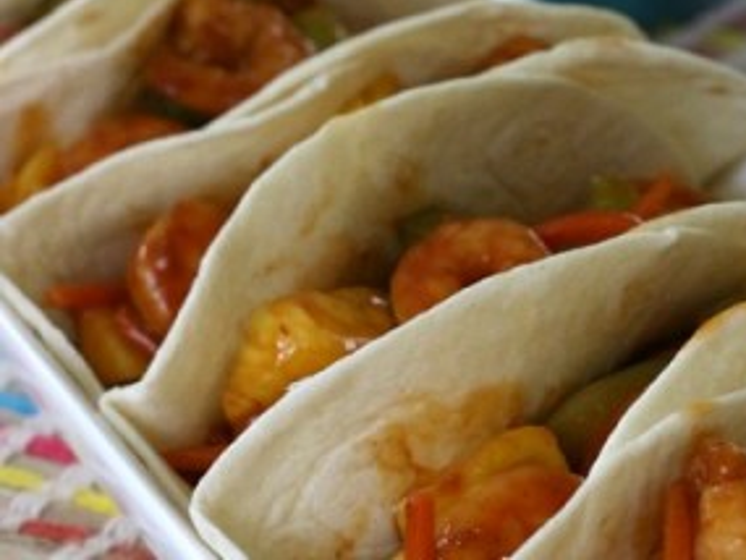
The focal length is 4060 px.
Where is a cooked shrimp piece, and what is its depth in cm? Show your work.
Location: (223, 51)
Endpoints: (142, 77), (294, 24)
Size in pixels = sqrt((294 - 142)**2 + (77 - 24)**2) = 161 px
True size ~ 3.4 cm
Distance = focal length * true size / size in pixels = 4060 * 3.4 / 161 = 85.7 cm
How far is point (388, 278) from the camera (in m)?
0.78
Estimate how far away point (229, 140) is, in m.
0.80
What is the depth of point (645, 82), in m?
0.82
